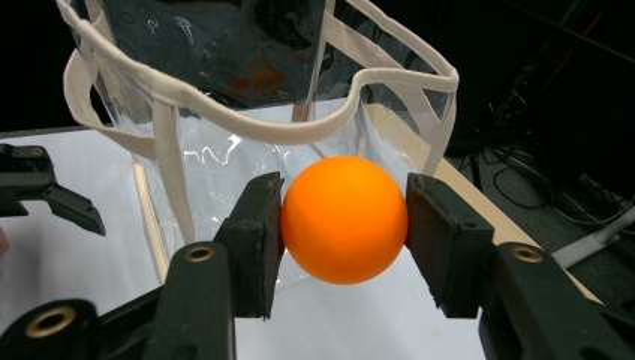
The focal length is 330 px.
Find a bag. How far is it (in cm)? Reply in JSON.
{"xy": [250, 87], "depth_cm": 43.1}
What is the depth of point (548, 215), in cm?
144.2
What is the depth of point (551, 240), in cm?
133.1
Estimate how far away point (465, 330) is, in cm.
30.8
